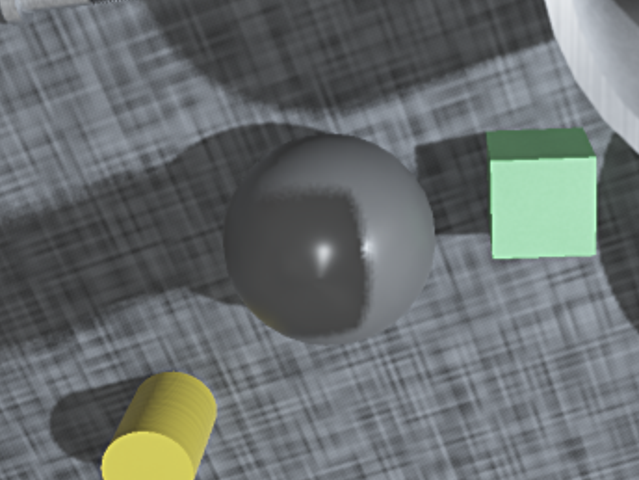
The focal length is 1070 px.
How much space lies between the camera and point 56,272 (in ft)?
0.827

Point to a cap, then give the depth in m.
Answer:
(160, 441), 0.235 m

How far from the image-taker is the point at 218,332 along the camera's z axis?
0.833 feet

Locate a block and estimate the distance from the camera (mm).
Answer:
(541, 192), 211 mm

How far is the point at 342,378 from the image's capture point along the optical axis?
0.255 metres

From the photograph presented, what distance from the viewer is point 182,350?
25.7 centimetres

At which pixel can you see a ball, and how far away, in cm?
(329, 239), 19.7 cm

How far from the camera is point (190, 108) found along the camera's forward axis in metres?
0.234

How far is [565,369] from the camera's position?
0.249 meters
